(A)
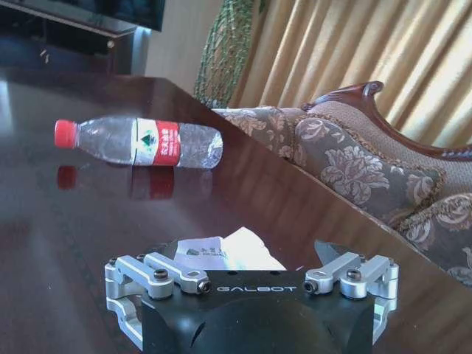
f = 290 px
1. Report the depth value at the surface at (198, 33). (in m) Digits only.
2.72
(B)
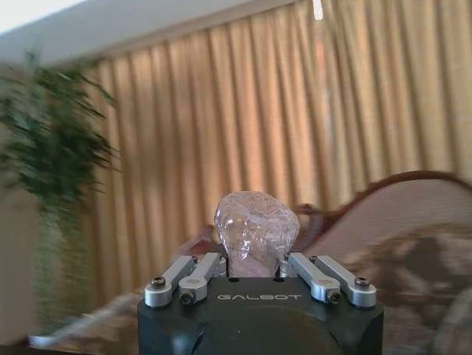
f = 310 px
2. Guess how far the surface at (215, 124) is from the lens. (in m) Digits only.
2.14
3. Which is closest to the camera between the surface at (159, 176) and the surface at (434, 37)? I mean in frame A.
surface at (159, 176)
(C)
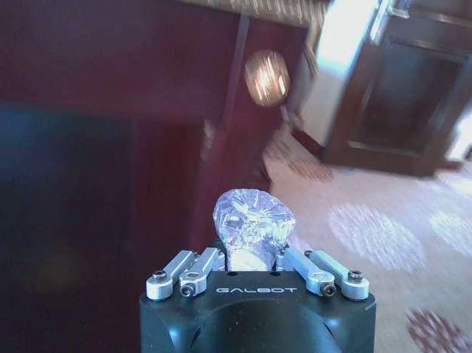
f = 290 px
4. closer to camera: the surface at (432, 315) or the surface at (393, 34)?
surface at (432, 315)
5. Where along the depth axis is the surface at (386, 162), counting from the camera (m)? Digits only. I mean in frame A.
1.30
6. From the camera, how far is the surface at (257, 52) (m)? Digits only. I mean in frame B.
2.05
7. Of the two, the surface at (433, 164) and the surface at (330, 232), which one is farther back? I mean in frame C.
surface at (433, 164)
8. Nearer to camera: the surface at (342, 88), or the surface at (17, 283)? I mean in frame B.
surface at (342, 88)
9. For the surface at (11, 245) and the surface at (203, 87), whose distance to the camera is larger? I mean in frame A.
surface at (203, 87)
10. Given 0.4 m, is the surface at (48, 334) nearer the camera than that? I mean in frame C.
No
